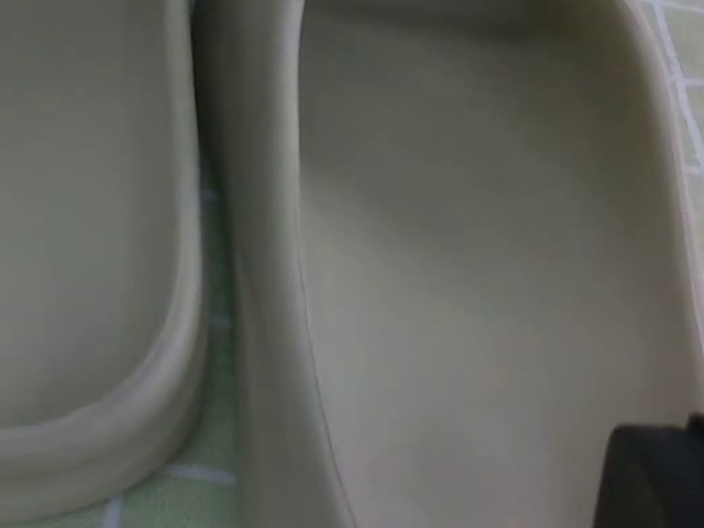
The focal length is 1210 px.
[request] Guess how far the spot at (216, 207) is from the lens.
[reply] 10.4 in.
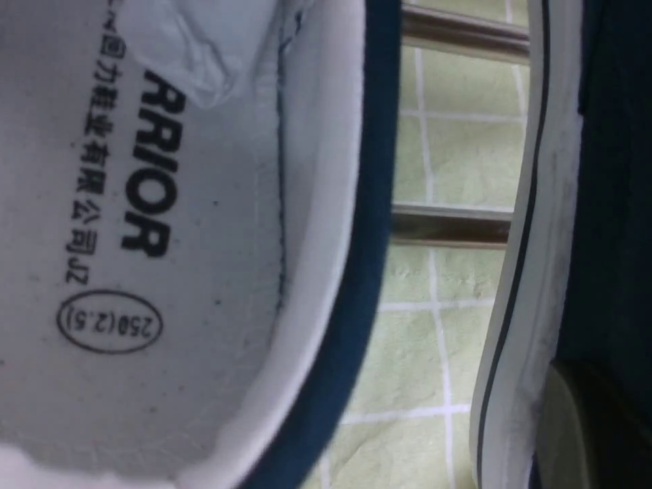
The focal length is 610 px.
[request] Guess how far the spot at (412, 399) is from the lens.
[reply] 8.9 in.
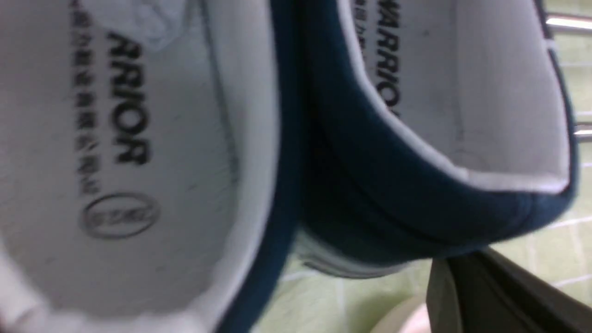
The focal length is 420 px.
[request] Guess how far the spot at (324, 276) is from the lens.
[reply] 8.7 in.
